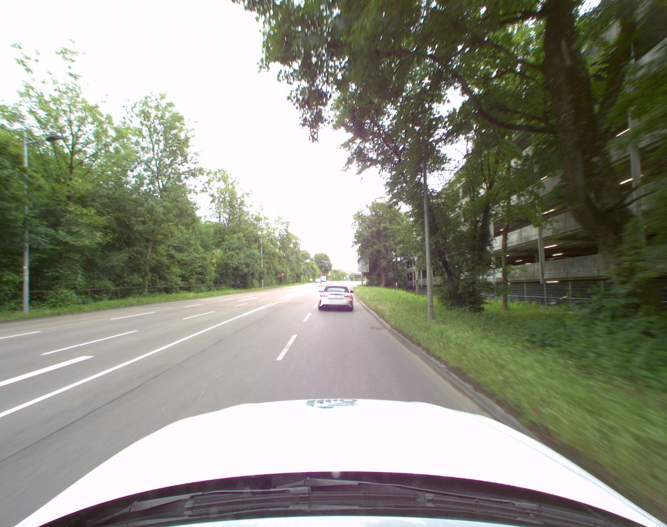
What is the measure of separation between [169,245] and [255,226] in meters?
20.0

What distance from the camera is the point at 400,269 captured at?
6121 cm

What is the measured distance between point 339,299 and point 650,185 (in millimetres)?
12254

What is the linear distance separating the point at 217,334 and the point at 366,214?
131 feet

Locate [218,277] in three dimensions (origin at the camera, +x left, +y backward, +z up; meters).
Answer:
(13.63, -36.98, -1.65)

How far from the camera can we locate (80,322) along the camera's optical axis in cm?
1207

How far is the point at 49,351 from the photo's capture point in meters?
6.78

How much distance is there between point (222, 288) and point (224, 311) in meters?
22.9

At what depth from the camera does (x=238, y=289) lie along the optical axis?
1722 inches

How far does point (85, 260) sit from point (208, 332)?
1632cm

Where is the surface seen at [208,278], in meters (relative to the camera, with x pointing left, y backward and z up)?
(13.07, -32.58, -1.53)

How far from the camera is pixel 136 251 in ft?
71.0

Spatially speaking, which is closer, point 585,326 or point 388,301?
point 585,326

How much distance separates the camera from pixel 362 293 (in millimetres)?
28601

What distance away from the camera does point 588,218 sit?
6.66 metres

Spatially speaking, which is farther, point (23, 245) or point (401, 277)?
point (401, 277)

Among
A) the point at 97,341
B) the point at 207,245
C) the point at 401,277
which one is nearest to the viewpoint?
the point at 97,341

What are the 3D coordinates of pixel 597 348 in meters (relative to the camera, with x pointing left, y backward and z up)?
(-4.10, -4.95, -1.30)

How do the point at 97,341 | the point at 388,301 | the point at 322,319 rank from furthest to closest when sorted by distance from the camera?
the point at 388,301, the point at 322,319, the point at 97,341

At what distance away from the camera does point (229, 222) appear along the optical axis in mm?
45835

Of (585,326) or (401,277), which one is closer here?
(585,326)

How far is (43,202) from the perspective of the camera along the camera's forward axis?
15.8m

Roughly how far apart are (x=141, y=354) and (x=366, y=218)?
4403 centimetres
